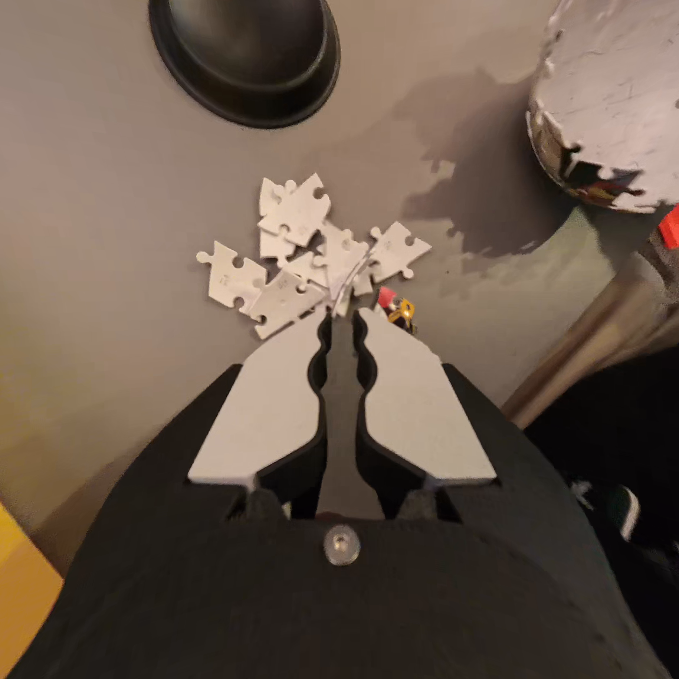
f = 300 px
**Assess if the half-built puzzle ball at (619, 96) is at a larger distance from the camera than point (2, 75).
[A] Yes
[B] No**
A

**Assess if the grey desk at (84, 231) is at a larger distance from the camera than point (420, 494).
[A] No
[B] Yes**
B

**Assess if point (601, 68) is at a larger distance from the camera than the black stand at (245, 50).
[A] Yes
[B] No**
A

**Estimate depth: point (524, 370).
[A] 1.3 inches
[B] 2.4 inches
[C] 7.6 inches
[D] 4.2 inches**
C

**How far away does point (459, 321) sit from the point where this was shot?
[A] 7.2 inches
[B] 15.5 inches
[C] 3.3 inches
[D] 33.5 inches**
A

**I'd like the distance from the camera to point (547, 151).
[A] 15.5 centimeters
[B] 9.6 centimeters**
A

